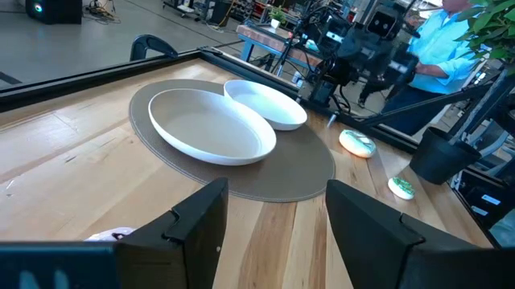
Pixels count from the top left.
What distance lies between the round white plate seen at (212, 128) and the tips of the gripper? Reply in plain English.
The distance separating the round white plate seen at (212, 128) from the fingertips is 337 millimetres.

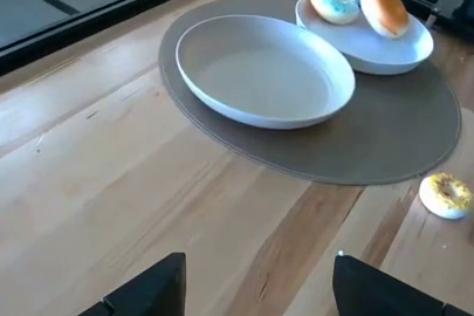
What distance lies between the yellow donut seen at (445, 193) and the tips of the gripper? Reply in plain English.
The distance separating the yellow donut seen at (445, 193) from the fingertips is 316 millimetres.

